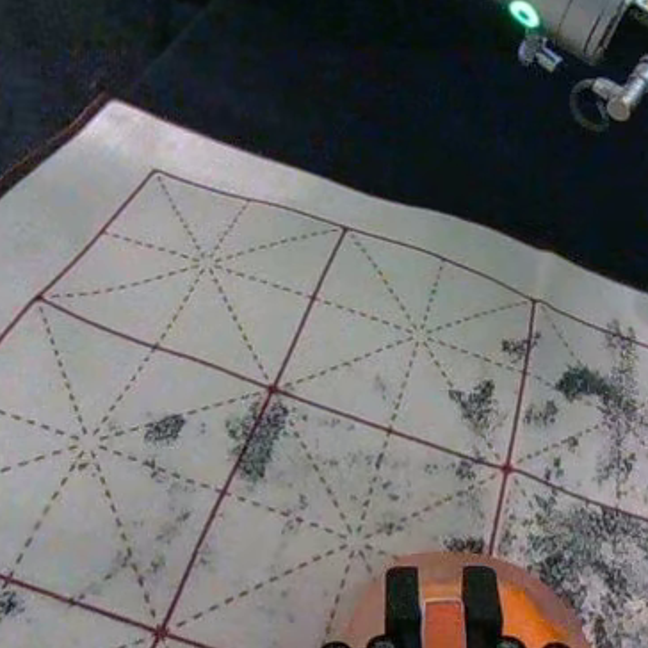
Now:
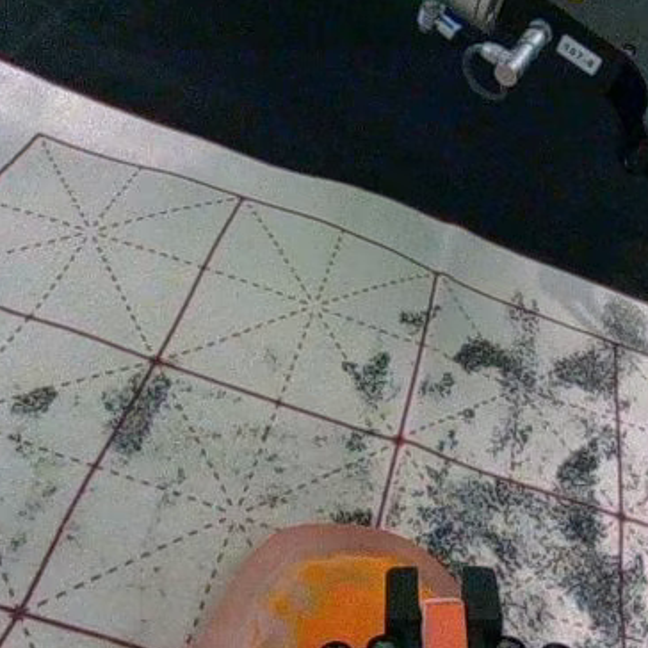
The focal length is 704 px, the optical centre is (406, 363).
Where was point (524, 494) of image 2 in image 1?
[631, 523]
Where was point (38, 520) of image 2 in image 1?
[174, 544]
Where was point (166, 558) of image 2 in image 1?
[293, 582]
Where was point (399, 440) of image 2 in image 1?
[507, 468]
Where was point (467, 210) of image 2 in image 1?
[560, 237]
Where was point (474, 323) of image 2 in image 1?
[573, 350]
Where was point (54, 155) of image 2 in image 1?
[169, 190]
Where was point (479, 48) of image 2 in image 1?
[591, 84]
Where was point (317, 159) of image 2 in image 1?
[414, 188]
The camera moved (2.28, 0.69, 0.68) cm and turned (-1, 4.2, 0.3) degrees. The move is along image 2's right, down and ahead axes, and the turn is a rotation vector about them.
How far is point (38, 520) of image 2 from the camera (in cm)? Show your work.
Same point in image 1: (174, 544)
Lens distortion: small
With the camera's turn undone = (174, 544) rotated by (1, -4.2, -0.3) degrees = (117, 537)
Parallax in x = 117 − 38 = 79 px
Pixels from centre = 117 − 406 = -289 px
Depth = (focal length × move right − pixels from centre × move ahead) ÷ parallax = (704 × 2.28 − (-289) × 0.68) ÷ 79 = (1605.12 − (-196.52)) ÷ 79 = 1801.64 ÷ 79 = 22.8 cm
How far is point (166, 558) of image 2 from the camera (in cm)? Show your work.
Same point in image 1: (293, 582)
Lens distortion: small
With the camera's turn undone = (293, 582) rotated by (1, -4.2, -0.3) degrees = (241, 572)
Parallax in x = 241 − 166 = 75 px
Pixels from centre = 241 − 406 = -165 px
Depth = (focal length × move right − pixels from centre × move ahead) ÷ parallax = (704 × 2.28 − (-165) × 0.68) ÷ 75 = (1605.12 − (-112.2)) ÷ 75 = 1717.32 ÷ 75 = 22.9 cm
